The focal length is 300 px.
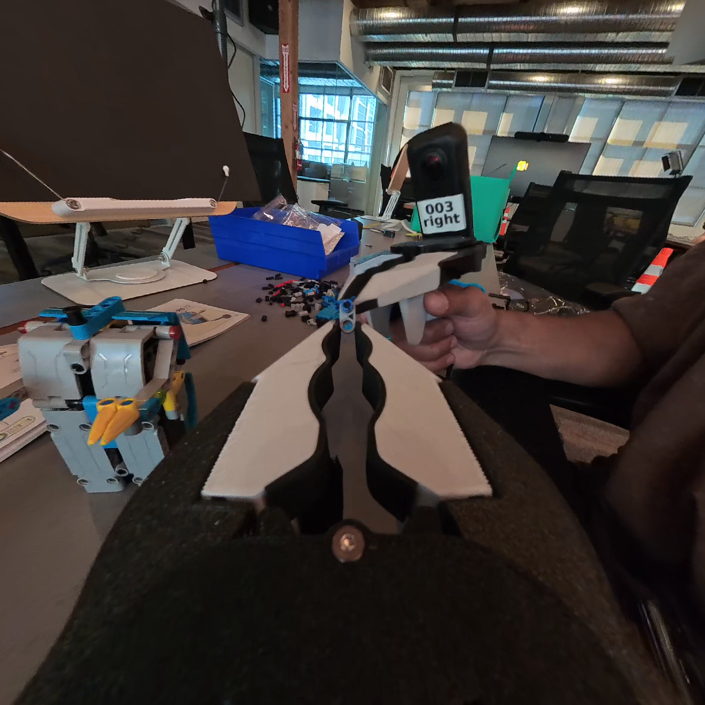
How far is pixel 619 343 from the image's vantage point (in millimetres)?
333

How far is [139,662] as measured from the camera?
3.9 cm

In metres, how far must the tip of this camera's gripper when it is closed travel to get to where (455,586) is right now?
0.12

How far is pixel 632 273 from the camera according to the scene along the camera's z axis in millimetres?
1070

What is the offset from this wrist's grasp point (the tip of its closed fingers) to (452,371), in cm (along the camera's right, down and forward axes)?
(12.2, 3.7, 21.0)

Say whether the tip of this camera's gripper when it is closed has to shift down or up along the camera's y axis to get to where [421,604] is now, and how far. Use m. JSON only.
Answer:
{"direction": "down", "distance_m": 0.052}

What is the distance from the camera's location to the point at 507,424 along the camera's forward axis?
0.27 metres

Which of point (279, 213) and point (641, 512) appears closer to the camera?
point (641, 512)

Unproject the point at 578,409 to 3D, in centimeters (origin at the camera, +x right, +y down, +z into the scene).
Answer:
(27.6, 7.0, 36.2)

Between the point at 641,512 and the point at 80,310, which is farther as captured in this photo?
the point at 641,512

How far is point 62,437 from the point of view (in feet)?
0.56

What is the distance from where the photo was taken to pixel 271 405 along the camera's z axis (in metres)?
0.09

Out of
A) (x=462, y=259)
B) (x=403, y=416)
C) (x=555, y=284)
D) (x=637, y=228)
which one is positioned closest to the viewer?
(x=403, y=416)

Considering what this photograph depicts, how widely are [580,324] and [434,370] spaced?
20.5 cm

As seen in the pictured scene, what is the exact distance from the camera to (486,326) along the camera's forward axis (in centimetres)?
25.9

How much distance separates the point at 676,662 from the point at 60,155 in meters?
0.71

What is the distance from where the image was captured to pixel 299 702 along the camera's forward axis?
0.120ft

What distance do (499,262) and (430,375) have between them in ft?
7.04

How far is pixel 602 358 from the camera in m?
0.33

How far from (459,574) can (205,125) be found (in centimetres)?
67.1

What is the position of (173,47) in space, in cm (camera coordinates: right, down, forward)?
(-27.7, -47.2, 45.7)

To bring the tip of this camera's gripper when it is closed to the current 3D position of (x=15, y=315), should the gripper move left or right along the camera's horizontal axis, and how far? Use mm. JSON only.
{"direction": "left", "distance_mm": 435}

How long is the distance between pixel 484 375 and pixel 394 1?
6.13m

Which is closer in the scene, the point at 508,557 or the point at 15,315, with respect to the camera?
the point at 508,557

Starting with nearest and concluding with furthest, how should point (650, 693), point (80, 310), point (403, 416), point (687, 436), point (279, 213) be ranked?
point (650, 693), point (403, 416), point (80, 310), point (687, 436), point (279, 213)

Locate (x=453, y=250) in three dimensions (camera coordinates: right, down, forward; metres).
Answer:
(0.074, -0.075, 0.217)

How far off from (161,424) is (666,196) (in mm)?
1534
